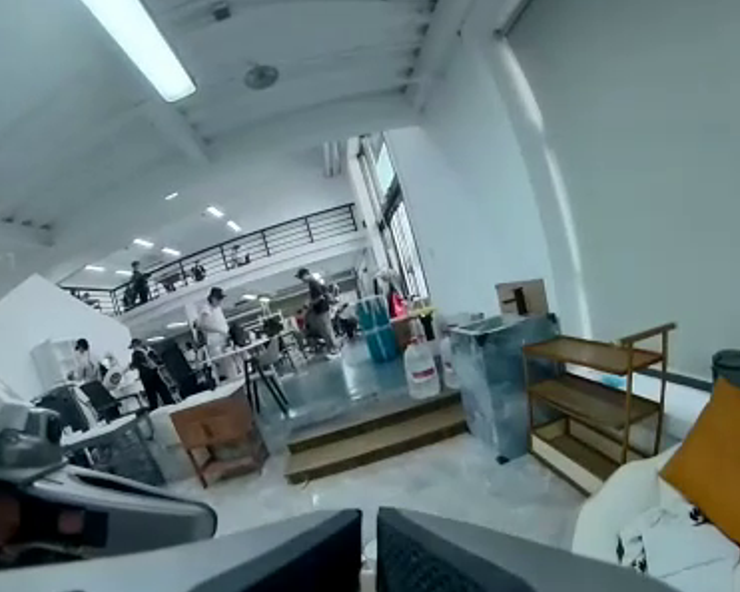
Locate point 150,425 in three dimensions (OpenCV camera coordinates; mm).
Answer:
(-2379, 1268, 2626)

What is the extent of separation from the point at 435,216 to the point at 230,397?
2.609 meters

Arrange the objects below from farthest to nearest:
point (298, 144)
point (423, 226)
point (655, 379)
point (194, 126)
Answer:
point (423, 226) → point (298, 144) → point (194, 126) → point (655, 379)

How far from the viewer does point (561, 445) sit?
137.6 centimetres

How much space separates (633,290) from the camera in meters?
1.255

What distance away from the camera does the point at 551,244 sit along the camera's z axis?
63.74 inches

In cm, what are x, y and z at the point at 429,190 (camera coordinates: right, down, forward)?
(60.3, -109.9, 311.6)

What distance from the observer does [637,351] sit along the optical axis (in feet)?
3.238

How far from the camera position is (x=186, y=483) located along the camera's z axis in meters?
2.290

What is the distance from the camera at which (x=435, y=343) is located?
2.896 m

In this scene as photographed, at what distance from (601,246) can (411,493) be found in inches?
69.23

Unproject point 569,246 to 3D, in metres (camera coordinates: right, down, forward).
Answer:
(1.163, -0.339, 1.625)

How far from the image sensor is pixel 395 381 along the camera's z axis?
9.856ft

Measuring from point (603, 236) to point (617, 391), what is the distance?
2.668 feet

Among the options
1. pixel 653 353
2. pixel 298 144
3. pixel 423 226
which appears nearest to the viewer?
pixel 653 353

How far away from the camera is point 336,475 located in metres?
1.897

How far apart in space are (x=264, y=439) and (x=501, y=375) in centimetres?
224.7

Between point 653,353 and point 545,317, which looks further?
point 545,317

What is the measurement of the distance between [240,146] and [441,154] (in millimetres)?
1734

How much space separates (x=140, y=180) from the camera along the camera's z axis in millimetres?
2432

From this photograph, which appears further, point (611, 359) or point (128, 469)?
point (128, 469)

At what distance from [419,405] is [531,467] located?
108.9 cm

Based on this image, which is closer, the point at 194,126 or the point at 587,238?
the point at 587,238
